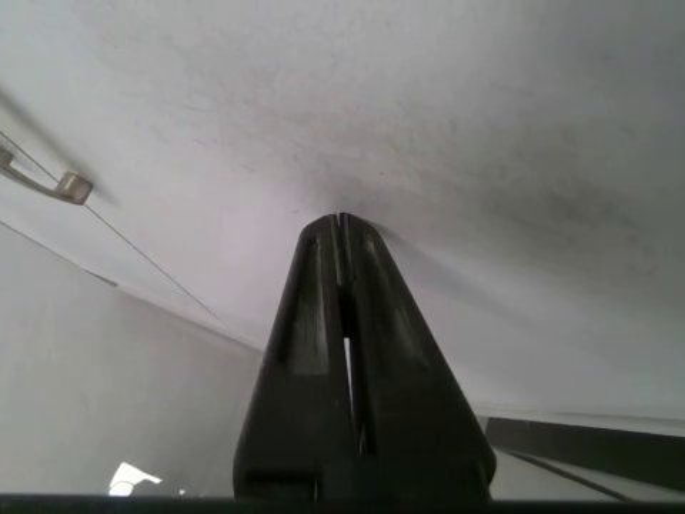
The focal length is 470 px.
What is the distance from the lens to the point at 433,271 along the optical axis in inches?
6.94

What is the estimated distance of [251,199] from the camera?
17.9 cm

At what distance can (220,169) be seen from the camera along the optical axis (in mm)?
164

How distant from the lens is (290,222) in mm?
184
